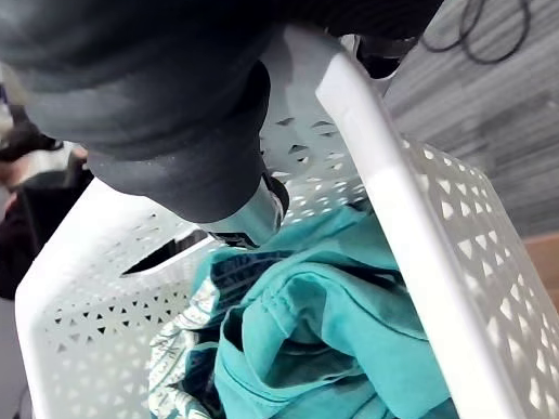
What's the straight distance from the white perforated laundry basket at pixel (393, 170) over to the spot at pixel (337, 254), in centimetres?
Roughly 7.4 centimetres in a straight line.
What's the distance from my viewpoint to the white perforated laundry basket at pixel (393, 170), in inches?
I'd estimate 2.9 inches.
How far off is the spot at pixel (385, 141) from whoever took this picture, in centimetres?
That's 7.4 centimetres.
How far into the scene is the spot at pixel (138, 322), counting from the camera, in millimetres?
Maybe 233 millimetres.
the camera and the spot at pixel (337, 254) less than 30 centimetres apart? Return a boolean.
true
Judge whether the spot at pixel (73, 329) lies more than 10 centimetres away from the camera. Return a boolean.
true
